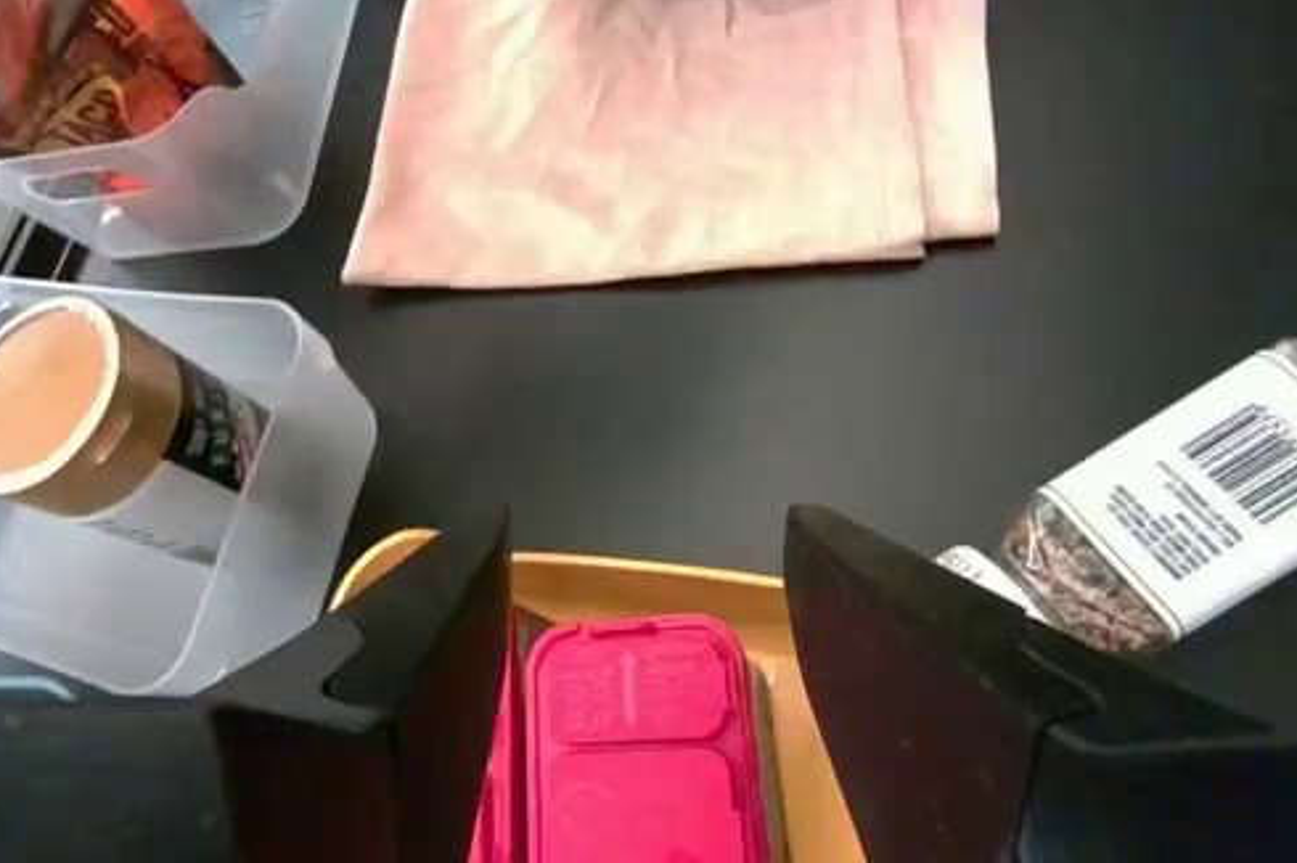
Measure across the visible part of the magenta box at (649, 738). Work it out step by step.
True span ~ 4.8 cm
Endpoints: (525, 738), (758, 738)
Span in the image = 758 - 525 = 233 px
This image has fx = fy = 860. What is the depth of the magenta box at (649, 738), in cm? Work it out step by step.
Depth = focal length * true span / span in the image = 860 * 4.8 / 233 = 17.7 cm
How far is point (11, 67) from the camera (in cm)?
29.9
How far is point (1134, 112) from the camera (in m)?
0.281
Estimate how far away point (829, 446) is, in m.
0.270
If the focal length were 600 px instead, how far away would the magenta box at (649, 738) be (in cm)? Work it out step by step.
Depth = focal length * true span / span in the image = 600 * 4.8 / 233 = 12.4 cm
